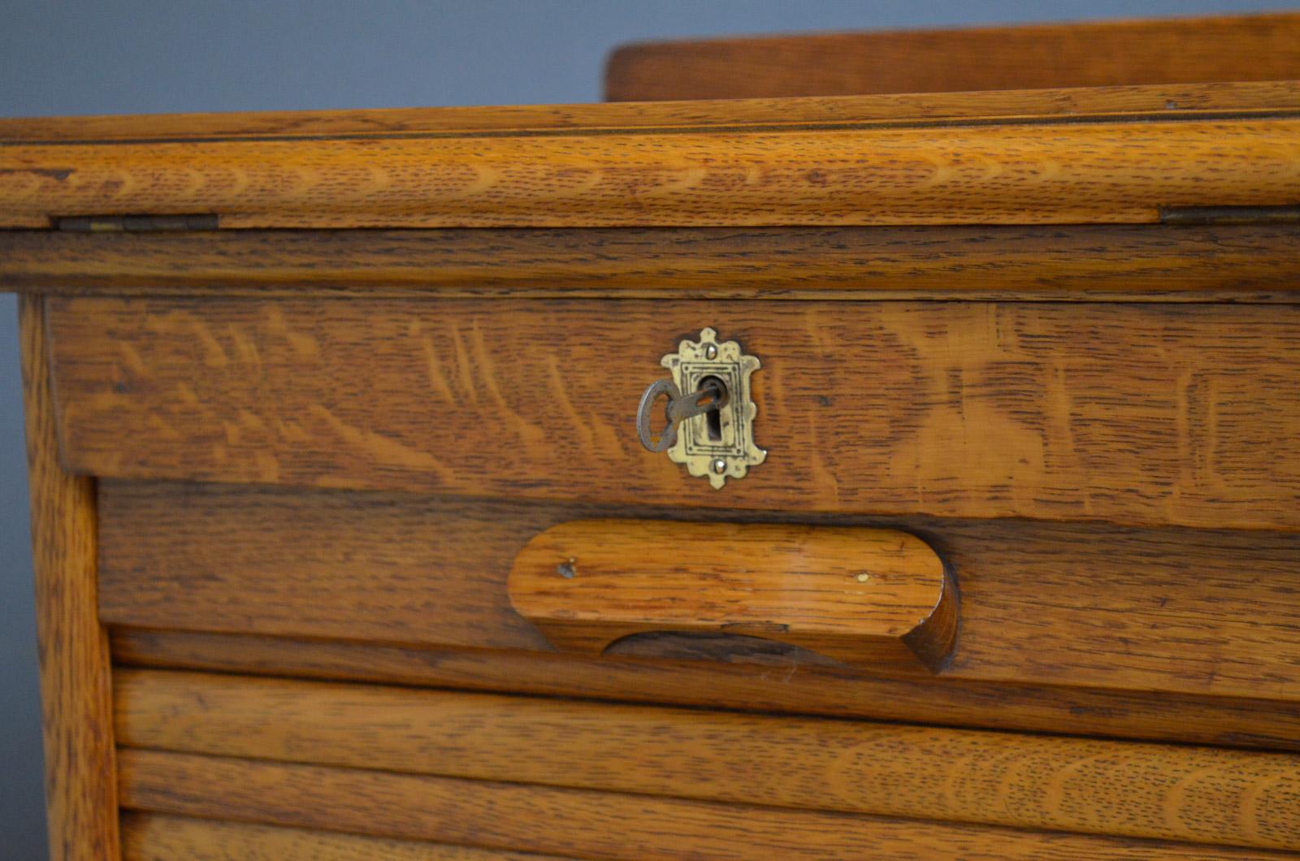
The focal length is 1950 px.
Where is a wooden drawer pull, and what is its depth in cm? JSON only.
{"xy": [738, 586], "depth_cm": 54.8}
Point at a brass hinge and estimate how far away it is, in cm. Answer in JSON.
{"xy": [134, 224], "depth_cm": 57.0}
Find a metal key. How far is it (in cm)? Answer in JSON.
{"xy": [676, 408], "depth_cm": 53.5}
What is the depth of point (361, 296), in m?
0.574
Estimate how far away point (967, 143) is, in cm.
50.8
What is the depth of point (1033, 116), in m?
0.516
